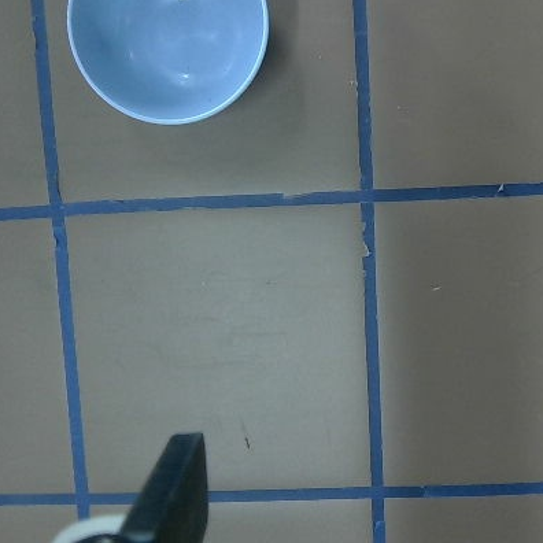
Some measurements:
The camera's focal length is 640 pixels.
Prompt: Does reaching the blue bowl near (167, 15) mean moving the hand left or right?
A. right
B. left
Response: B

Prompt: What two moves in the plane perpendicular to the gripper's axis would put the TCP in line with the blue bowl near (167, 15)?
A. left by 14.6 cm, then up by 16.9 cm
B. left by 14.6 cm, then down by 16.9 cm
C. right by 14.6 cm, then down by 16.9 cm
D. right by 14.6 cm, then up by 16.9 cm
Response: A

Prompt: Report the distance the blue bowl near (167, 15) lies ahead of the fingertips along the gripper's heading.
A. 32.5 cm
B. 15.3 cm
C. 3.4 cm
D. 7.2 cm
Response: A

